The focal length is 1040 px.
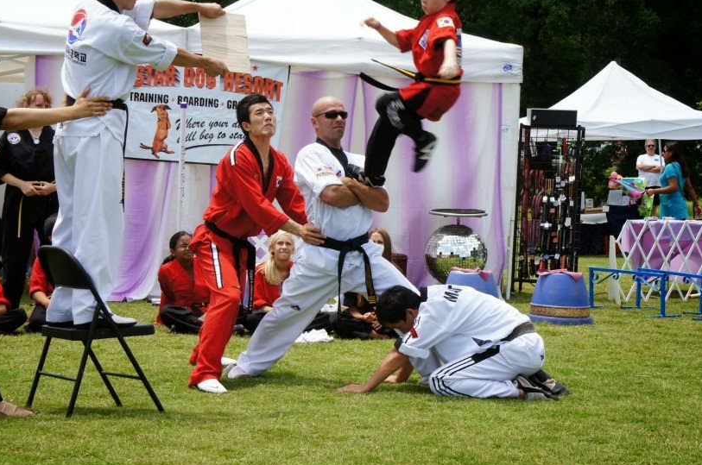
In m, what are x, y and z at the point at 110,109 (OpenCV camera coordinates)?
(-1.19, -0.60, 5.10)

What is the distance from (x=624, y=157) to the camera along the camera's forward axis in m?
26.9

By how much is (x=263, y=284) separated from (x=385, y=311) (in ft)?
10.5

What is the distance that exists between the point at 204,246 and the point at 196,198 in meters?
4.24

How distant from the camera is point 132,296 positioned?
1053 cm

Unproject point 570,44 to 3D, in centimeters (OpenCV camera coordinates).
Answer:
(645, -554, 3042)

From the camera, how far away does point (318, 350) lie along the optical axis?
25.6 ft

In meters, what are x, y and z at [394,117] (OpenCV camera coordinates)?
(0.23, -0.60, 5.41)

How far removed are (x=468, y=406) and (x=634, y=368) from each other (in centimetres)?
190

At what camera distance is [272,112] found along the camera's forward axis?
20.4 feet

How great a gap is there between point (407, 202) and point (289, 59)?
1971mm

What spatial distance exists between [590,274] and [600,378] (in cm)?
422

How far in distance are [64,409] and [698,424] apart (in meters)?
3.26

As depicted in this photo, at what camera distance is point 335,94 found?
10719 mm

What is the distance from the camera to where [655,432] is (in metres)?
5.08

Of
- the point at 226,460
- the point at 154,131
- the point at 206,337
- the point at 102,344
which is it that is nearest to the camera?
the point at 226,460

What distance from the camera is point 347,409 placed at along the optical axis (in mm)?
5486

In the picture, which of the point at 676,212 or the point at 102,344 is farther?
the point at 676,212

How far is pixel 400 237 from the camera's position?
10976 mm

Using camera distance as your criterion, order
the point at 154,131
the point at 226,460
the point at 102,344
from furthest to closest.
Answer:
the point at 154,131
the point at 102,344
the point at 226,460

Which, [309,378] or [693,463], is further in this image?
[309,378]

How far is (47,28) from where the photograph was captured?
9.65 meters

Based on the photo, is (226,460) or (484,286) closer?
(226,460)
